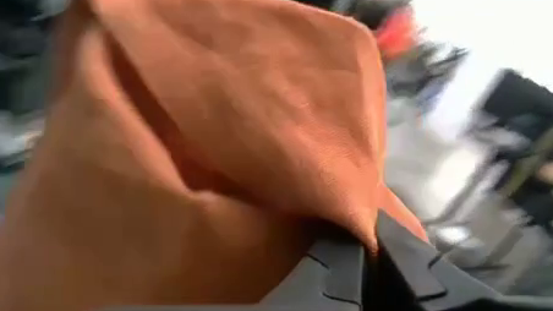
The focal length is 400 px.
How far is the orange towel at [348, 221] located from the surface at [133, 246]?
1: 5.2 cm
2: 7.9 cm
1
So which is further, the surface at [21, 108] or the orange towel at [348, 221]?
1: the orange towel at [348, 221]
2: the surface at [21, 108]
2
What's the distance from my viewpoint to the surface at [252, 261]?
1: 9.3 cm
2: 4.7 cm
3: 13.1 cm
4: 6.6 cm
1
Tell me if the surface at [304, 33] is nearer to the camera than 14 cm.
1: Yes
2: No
1
